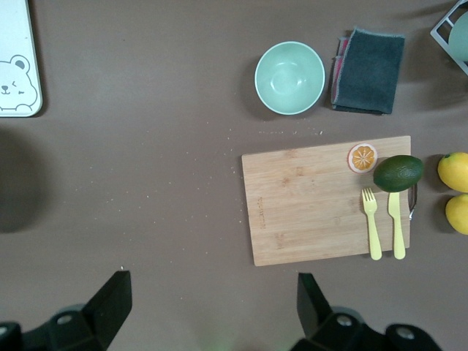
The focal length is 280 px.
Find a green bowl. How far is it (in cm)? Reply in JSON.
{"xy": [289, 77], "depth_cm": 51.6}
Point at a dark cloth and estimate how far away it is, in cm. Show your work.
Pixel: (368, 61)
Opposite edges: (359, 112), (372, 32)
Size in pixels = √((372 - 359)² + (112 - 32)²) = 81 px
True size ≈ 14.1 cm
Depth = focal length × true size / size in pixels = 280 × 14.1 / 81 = 48.7 cm
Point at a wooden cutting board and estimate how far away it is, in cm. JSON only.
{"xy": [326, 201], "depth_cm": 56.4}
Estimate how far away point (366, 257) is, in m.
0.604
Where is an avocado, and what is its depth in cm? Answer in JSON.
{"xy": [397, 172], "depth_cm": 49.5}
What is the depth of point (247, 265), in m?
0.610
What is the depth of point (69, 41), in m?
0.518
